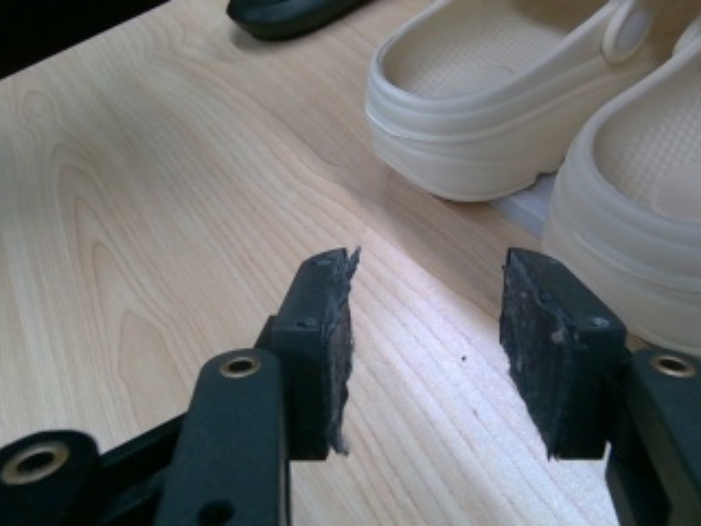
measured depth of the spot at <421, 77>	8.5 in
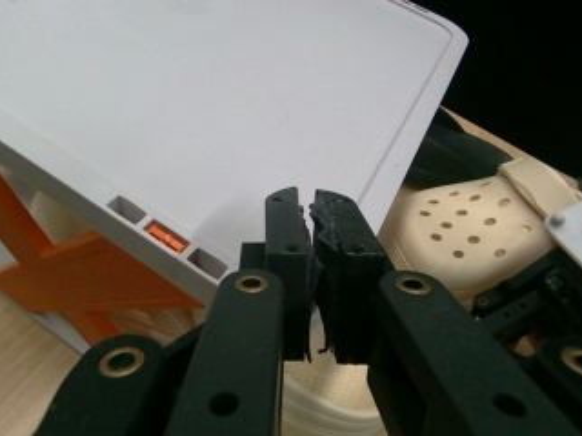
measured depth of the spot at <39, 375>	8.6 in
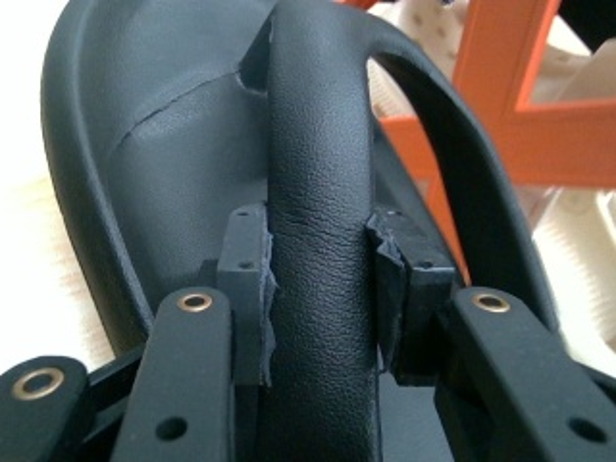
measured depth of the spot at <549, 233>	10.1 in
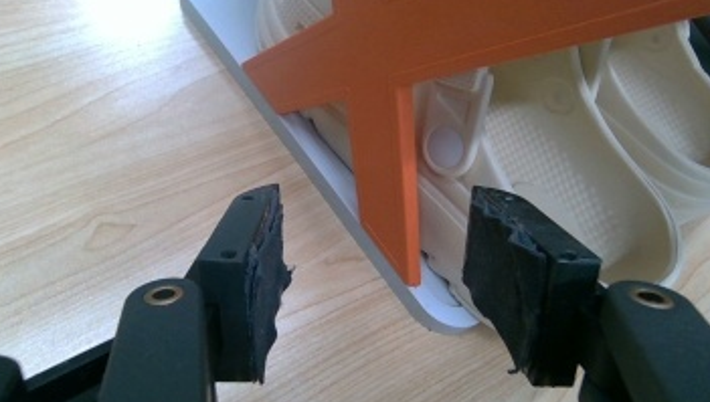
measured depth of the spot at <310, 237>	8.2 in
